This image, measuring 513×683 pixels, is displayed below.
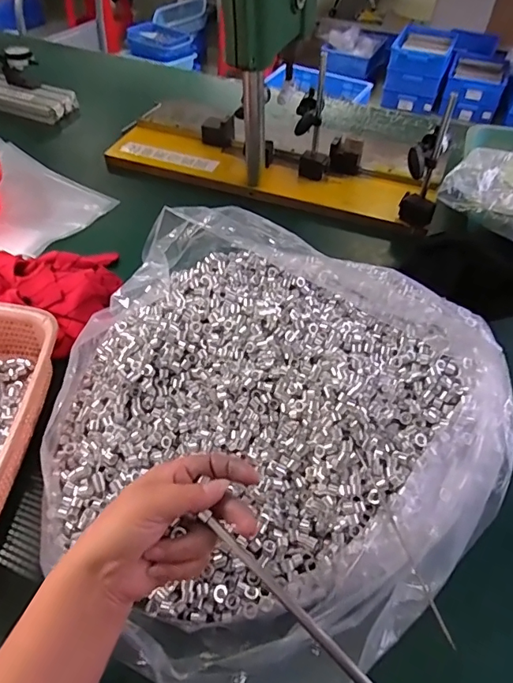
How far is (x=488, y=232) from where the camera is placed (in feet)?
2.297

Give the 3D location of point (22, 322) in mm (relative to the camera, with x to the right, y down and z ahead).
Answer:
(-273, -23, 549)

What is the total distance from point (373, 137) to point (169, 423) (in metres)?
0.758

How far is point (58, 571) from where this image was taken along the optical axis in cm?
33.6

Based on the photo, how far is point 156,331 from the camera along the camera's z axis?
1.740ft

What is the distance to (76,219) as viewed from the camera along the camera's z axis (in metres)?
0.792

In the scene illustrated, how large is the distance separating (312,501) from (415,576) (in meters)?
0.104

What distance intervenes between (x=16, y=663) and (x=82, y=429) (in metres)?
0.210

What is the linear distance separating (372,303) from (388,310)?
2.2cm

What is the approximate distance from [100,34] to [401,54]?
1.451 metres

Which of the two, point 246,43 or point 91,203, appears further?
point 91,203

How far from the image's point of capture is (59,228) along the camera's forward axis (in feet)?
2.532

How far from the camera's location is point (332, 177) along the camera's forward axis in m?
0.815

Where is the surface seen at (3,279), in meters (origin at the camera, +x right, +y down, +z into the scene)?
(-0.337, -0.083, 0.626)

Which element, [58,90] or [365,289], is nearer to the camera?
[365,289]

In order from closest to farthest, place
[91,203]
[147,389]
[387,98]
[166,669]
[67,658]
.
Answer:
[67,658], [166,669], [147,389], [91,203], [387,98]

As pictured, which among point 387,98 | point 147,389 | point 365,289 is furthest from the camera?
point 387,98

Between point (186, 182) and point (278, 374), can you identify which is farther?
point (186, 182)

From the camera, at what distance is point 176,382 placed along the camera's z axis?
1.685 feet

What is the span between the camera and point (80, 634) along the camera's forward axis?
32.3 centimetres

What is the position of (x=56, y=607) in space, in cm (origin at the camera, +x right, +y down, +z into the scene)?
(-13.8, 18.4, 32.5)

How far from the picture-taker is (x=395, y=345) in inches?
21.21

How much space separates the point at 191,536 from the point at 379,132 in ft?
2.932
